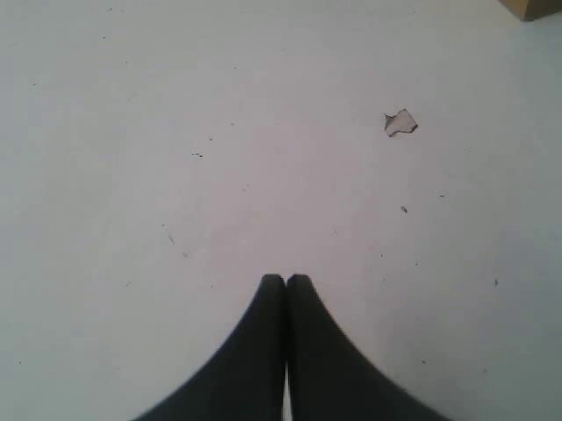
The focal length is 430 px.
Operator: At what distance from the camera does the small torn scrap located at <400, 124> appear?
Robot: around 27.5 centimeters
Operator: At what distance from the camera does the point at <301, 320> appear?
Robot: around 9.0 centimeters
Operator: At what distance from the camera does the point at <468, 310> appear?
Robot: around 19.7 centimeters
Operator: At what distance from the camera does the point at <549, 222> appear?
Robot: around 21.5 centimeters
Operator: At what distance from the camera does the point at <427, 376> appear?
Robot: around 18.5 centimeters
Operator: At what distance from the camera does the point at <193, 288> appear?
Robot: around 23.3 centimeters
